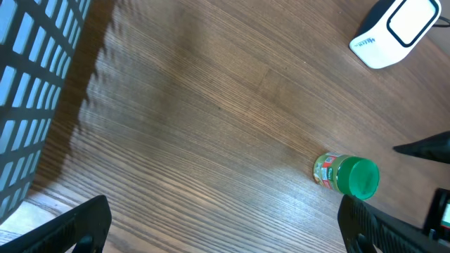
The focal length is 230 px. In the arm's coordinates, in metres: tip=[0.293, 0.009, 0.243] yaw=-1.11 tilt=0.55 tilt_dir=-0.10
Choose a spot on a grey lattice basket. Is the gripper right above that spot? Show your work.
Grey lattice basket: pixel (41, 23)
Going straight down, the gripper lands at: (170, 149)
Offset right in the picture ≈ -0.107 m
Offset up in the picture ≈ 0.109 m
Picture right, in the arm's axes = (cos(yaw), sin(yaw)) = (cos(-1.11), sin(-1.11)) = (0.445, -0.896)
Picture up, in the arm's axes = (-sin(yaw), cos(yaw)) = (0.896, 0.445)
Move = offset right × picture right + offset up × picture up = -0.107 × (0.445, -0.896) + 0.109 × (0.896, 0.445) = (0.050, 0.144) m
Goal = tip + move = (0.293, 0.009) + (0.050, 0.144) = (0.343, 0.153) m
Distance to move = √(0.050² + 0.144²) = 0.152 m
Lined up (within 0.02 m)? 0.152 ≥ 0.02, so no
